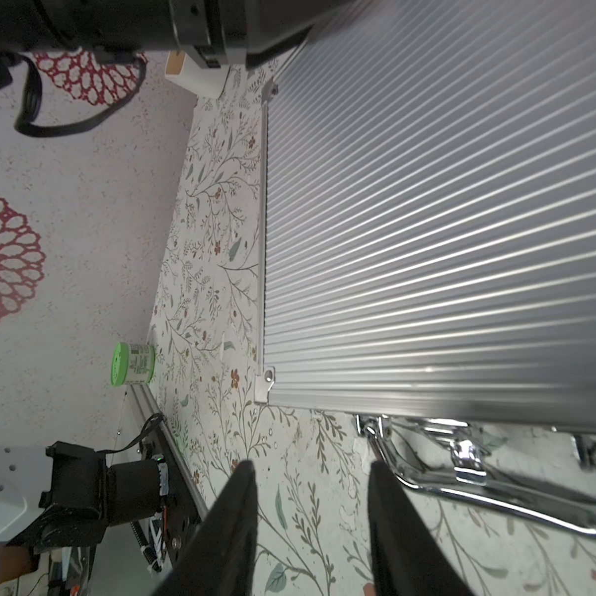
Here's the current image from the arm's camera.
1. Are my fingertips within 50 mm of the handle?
no
